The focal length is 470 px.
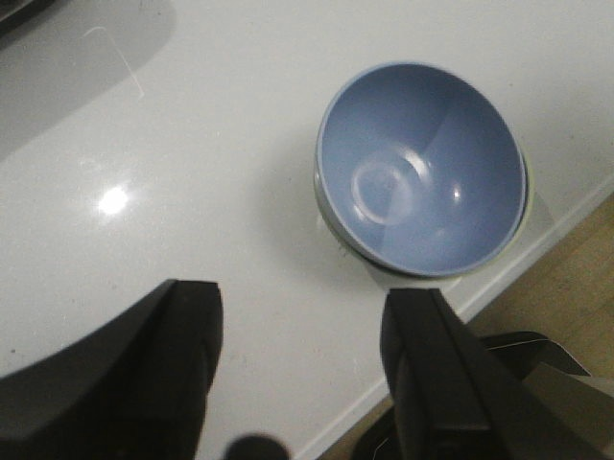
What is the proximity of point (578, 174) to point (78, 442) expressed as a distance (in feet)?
1.208

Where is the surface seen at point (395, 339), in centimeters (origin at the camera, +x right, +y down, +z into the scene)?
(1.8, 2.7, 9.9)

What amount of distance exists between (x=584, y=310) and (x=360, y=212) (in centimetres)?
97.6

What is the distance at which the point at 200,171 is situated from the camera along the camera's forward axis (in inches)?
14.15

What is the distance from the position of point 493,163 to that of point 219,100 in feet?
0.697

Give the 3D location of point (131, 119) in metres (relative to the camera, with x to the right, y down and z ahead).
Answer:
(-0.140, -0.071, 0.376)

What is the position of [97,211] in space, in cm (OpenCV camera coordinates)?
(-15.6, 0.2, 35.2)

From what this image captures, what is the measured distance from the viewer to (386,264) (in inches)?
10.01

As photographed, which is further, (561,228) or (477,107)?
(561,228)

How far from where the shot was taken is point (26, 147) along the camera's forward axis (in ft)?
1.219

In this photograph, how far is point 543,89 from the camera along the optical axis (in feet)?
1.214

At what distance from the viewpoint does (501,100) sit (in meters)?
0.369

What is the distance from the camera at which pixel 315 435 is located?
0.301 metres

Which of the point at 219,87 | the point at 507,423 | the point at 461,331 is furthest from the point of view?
the point at 219,87

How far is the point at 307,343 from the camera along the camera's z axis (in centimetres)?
31.7

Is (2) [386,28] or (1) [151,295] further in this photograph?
(2) [386,28]

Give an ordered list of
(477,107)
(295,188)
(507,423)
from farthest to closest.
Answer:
(295,188) → (477,107) → (507,423)

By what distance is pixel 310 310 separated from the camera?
32.4cm

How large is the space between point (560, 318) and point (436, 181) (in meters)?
0.911

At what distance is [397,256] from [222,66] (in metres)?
0.216

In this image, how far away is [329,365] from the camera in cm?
31.3

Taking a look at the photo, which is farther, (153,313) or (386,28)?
(386,28)

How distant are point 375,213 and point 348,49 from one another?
15.2cm
